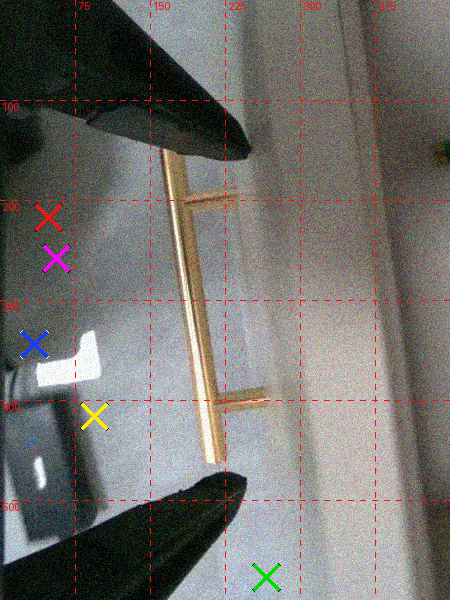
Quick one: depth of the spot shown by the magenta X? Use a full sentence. From the viewpoint of this photo, the spot shown by the magenta X is 66 centimeters away.
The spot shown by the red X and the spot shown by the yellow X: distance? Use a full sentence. A string stretched from the spot shown by the red X to the spot shown by the yellow X would measure 33 centimeters.
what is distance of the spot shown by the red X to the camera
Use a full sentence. The depth of the spot shown by the red X is 65 centimeters.
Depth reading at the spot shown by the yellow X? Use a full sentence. From the lens, the spot shown by the yellow X is about 68 centimeters away.
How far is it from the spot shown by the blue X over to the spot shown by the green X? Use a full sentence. Measured in 3D, the distance from the spot shown by the blue X to the spot shown by the green X is 54 centimeters.
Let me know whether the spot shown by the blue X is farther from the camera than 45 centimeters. Yes
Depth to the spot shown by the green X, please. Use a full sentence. In this image, the depth of the spot shown by the green X is roughly 68 centimeters.
